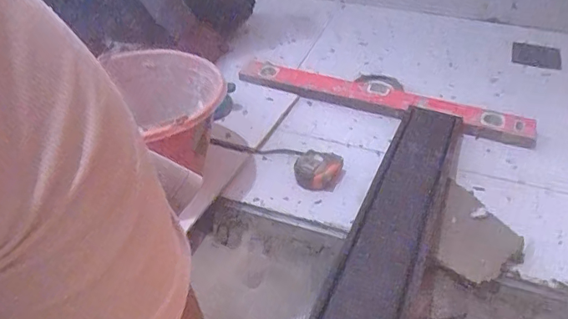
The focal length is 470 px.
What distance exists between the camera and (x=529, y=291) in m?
0.629

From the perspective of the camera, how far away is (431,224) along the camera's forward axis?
690 mm

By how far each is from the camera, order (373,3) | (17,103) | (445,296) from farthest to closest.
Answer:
1. (373,3)
2. (445,296)
3. (17,103)

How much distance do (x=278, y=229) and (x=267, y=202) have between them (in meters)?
0.052

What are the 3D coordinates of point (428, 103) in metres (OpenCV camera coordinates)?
(0.284, -0.110, 0.920)

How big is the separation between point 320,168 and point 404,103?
0.242 meters

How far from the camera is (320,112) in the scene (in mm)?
946

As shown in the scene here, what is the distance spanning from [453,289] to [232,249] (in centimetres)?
32.2

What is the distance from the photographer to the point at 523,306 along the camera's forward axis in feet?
2.021

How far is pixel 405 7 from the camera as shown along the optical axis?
3.994ft

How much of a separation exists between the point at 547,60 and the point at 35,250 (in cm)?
110.4

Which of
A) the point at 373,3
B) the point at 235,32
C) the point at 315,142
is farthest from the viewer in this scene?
the point at 373,3

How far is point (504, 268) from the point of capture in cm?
64.0

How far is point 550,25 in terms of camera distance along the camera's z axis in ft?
3.457

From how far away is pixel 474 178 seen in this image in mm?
802

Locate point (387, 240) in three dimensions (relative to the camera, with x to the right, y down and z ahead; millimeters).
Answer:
(152, 118, 687)

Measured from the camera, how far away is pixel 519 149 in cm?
83.4

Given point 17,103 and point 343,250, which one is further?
point 343,250

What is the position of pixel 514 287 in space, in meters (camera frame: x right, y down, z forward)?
(0.310, 0.172, 0.629)

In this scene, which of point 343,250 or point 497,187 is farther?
point 497,187

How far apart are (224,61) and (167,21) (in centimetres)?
14.8

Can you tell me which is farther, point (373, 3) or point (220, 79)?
point (373, 3)

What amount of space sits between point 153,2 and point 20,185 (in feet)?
2.846
